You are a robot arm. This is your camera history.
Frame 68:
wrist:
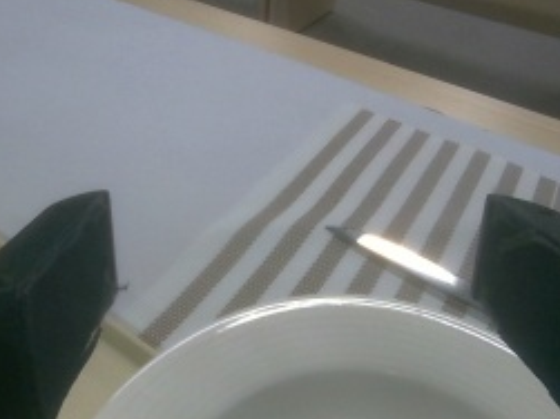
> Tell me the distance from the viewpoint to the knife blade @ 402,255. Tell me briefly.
The knife blade @ 402,255 sits about 11.0 in away.
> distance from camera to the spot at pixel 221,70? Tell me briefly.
Approximately 16.4 in.
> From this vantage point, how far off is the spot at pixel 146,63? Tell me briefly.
About 16.3 in from the camera.
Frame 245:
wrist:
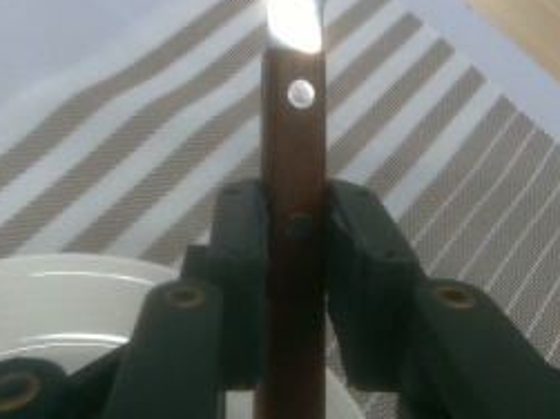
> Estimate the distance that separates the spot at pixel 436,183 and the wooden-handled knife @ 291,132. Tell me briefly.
That's roughly 6.7 in.
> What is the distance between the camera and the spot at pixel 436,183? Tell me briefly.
It's roughly 9.4 in from the lens.
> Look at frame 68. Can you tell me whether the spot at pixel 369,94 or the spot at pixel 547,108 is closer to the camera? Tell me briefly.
The spot at pixel 369,94 is closer.
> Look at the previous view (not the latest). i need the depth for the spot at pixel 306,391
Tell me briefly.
I'd estimate 7.7 in.
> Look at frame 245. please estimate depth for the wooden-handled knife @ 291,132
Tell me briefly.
Approximately 3.4 in.
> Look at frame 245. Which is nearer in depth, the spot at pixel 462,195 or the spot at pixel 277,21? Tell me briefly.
The nearer one is the spot at pixel 277,21.
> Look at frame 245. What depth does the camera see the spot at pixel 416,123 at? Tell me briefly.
Looks like 9.7 in.
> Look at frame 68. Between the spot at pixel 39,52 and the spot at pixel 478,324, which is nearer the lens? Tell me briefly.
The closer one is the spot at pixel 478,324.
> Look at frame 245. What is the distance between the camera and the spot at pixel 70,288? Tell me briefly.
Its depth is about 5.9 in.
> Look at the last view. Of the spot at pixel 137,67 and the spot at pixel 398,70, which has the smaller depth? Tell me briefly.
The spot at pixel 137,67, it seems.
